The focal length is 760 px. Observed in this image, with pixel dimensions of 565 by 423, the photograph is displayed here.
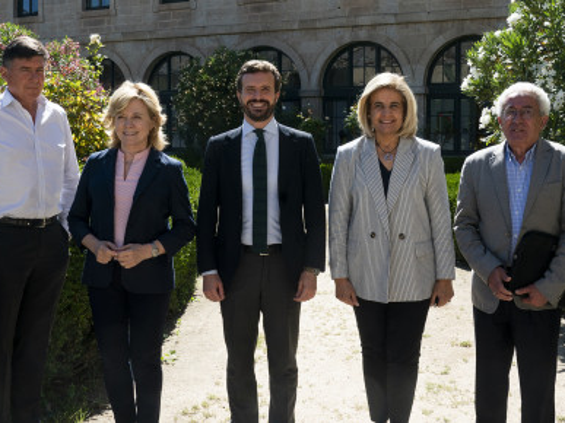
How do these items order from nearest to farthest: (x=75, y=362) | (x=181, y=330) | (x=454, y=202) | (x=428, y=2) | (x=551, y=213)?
1. (x=551, y=213)
2. (x=75, y=362)
3. (x=181, y=330)
4. (x=454, y=202)
5. (x=428, y=2)

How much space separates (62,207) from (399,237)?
1.97m

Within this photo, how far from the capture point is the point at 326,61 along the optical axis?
22149 millimetres

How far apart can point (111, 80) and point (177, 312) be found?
1866cm

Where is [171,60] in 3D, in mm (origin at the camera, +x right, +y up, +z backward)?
(-3574, 4865, -24351)

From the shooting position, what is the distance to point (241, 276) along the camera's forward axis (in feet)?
13.6

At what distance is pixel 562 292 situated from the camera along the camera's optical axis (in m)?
3.85

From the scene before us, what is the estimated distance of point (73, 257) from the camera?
17.5ft

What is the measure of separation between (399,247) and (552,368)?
0.99 meters

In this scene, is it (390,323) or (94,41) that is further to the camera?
(94,41)

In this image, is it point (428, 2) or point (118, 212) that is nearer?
point (118, 212)

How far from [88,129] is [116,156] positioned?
511 centimetres

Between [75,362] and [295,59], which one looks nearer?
[75,362]

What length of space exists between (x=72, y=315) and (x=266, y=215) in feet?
6.56

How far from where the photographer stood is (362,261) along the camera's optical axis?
13.6 ft

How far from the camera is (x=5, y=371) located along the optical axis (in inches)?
166

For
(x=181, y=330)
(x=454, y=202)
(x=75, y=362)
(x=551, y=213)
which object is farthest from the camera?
(x=454, y=202)

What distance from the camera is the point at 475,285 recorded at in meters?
4.13

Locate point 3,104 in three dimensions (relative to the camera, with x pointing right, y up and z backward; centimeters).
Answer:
(-153, 59, -413)

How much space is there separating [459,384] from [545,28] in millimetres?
4362

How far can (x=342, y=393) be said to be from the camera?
18.4 feet

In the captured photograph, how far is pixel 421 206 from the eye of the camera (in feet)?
13.6

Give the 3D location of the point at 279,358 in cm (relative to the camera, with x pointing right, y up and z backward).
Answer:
(-2, -82, -425)
